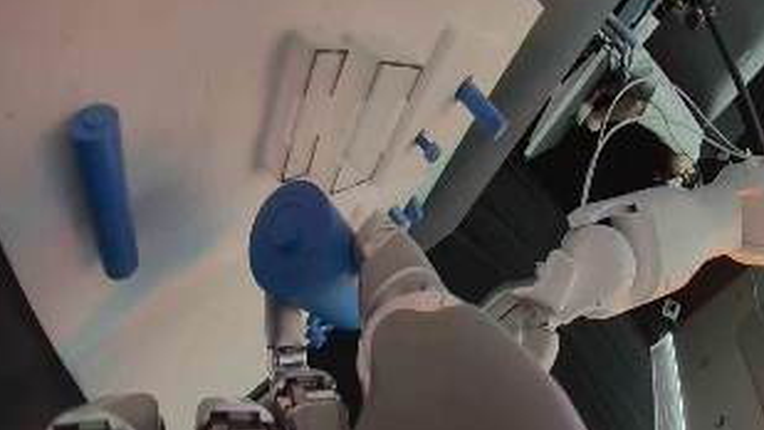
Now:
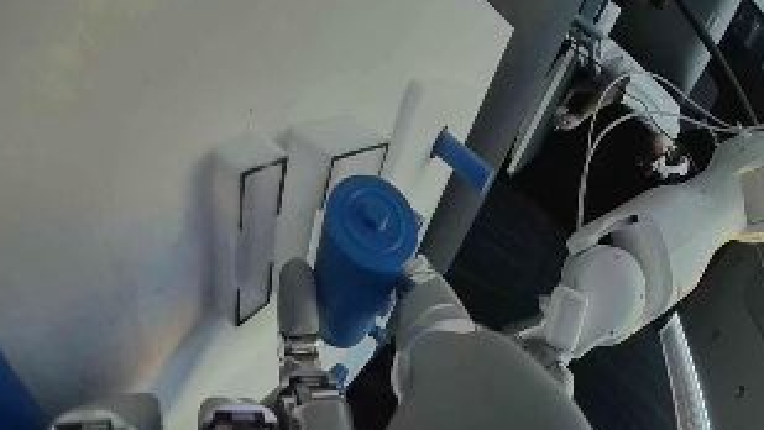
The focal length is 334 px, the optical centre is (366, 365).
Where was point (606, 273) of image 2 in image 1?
[601, 249]
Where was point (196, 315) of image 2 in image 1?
[248, 165]
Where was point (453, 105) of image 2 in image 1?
[480, 59]
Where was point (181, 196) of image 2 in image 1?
[264, 56]
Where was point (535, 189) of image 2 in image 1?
[547, 175]
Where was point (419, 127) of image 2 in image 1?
[449, 67]
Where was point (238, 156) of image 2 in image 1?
[312, 38]
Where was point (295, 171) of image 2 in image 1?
[351, 64]
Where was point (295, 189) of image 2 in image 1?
[348, 78]
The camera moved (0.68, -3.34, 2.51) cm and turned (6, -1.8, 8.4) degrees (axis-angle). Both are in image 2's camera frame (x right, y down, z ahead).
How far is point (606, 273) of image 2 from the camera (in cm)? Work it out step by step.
Match in image 1: (601, 249)
Lens distortion: too large to triangulate
Depth ≈ 27.2 cm
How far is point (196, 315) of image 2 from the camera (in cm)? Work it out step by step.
Match in image 1: (248, 165)
Lens distortion: too large to triangulate
Depth ≈ 11.4 cm
